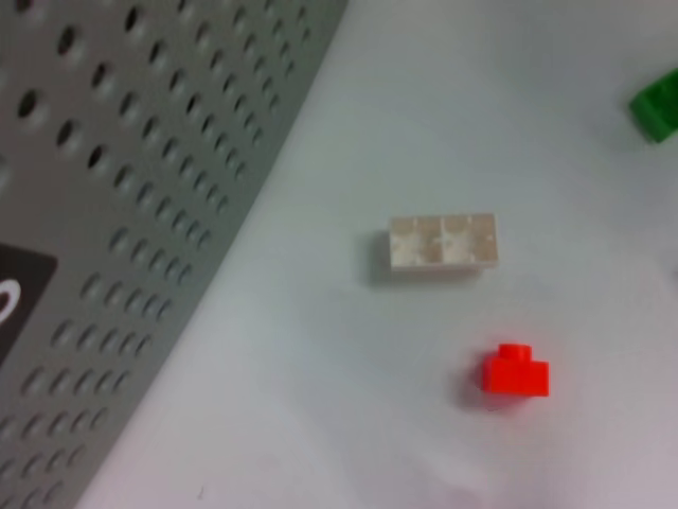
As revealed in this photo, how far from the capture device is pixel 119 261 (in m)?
0.130

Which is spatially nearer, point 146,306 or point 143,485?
point 146,306

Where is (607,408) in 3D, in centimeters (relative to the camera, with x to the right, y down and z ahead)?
(8.0, 4.4, 18.9)

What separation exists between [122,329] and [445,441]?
0.326 ft

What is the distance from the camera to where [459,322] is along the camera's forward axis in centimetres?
19.7

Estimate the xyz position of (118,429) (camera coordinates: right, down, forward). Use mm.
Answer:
(-60, 48, 181)

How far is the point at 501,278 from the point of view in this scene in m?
0.198

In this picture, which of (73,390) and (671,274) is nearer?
(73,390)

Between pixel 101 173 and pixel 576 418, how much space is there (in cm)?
14.9

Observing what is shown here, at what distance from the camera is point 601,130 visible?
0.669 feet

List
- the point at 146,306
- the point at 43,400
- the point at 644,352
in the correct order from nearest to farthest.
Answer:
the point at 43,400, the point at 146,306, the point at 644,352

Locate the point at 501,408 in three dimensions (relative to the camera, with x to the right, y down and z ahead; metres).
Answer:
(0.050, 0.044, 0.191)

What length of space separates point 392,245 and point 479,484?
0.241ft

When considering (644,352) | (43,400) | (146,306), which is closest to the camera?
(43,400)

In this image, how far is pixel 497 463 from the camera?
0.189m

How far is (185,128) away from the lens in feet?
0.428

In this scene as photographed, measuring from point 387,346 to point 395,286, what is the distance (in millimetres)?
18

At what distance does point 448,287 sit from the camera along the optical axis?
0.198 metres

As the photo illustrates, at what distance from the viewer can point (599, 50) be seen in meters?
0.208

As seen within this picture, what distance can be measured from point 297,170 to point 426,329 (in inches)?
2.58

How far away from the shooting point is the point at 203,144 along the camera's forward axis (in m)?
0.142

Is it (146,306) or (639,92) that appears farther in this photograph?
(639,92)

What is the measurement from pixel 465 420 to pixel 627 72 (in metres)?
0.121
